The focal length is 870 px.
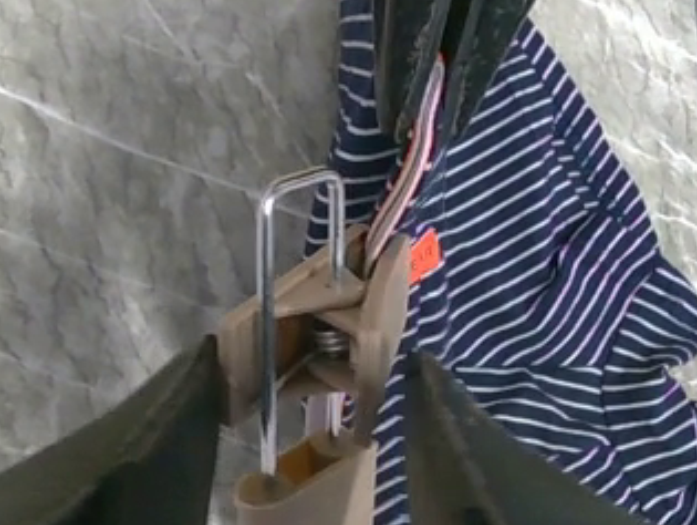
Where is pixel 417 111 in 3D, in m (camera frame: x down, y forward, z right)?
(-0.025, 0.142, 0.011)

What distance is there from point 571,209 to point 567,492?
0.241 m

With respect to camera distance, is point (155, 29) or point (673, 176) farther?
point (673, 176)

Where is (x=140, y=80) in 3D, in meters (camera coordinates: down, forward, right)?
(-0.058, 0.278, -0.067)

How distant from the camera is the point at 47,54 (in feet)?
0.883

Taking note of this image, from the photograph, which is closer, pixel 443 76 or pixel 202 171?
pixel 443 76

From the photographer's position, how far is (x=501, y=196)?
12.10 inches

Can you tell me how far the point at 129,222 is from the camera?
270mm

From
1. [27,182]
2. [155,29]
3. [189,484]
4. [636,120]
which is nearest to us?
[189,484]

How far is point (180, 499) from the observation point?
0.113 meters

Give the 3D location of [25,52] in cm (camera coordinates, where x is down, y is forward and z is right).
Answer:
(-6.5, 26.7, -10.0)

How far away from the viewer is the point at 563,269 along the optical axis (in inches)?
12.08

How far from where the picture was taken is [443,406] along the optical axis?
0.367 ft

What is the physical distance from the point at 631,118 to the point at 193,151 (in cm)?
17.5

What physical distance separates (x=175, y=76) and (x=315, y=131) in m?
0.050

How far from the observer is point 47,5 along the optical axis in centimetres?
27.1

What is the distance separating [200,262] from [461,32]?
0.546 ft

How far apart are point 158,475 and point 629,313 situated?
0.245 m

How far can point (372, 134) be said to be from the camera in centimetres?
28.6

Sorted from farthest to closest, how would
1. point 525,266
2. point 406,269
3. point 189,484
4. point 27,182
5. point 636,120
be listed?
point 636,120
point 525,266
point 27,182
point 406,269
point 189,484

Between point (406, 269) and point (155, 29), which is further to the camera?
point (155, 29)

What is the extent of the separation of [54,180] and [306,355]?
144 mm

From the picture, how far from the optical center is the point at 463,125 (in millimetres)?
145
